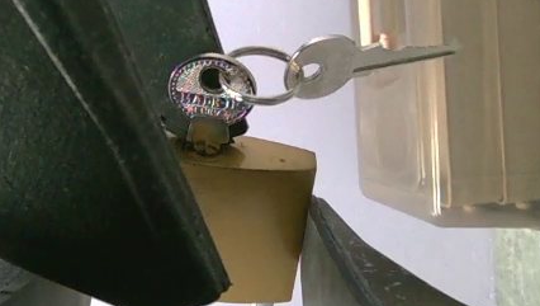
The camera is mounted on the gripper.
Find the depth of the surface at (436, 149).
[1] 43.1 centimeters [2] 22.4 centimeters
1
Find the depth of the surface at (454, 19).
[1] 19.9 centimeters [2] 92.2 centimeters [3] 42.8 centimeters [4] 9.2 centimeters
3
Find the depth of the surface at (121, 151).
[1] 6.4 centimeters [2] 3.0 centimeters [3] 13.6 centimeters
1
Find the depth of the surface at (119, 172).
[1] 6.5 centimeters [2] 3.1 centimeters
1
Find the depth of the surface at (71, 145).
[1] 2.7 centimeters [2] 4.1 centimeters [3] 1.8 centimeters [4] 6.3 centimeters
4
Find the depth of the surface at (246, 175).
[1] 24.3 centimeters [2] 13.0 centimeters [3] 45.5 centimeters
2
